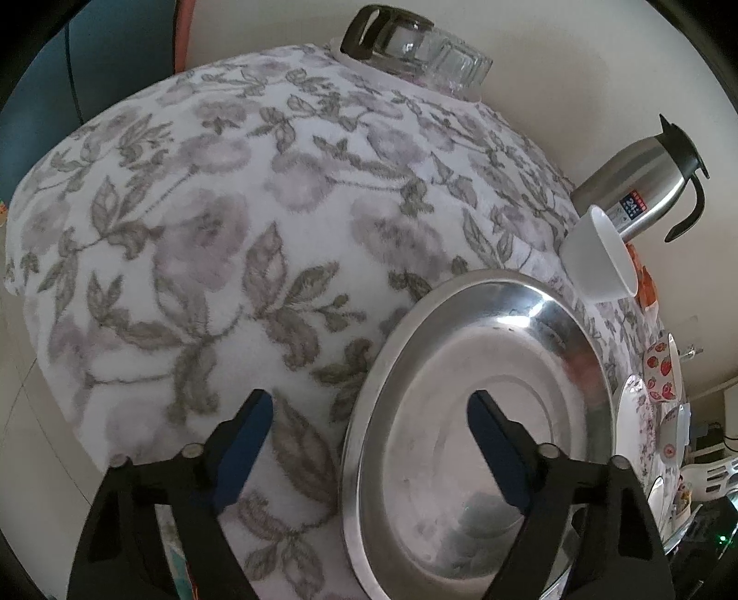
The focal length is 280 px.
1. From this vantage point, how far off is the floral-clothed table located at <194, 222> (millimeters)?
143
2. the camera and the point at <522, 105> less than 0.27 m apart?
No
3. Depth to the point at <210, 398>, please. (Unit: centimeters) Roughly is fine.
12
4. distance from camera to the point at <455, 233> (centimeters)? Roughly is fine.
21
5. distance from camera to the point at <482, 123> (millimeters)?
337
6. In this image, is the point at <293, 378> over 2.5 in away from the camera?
Yes
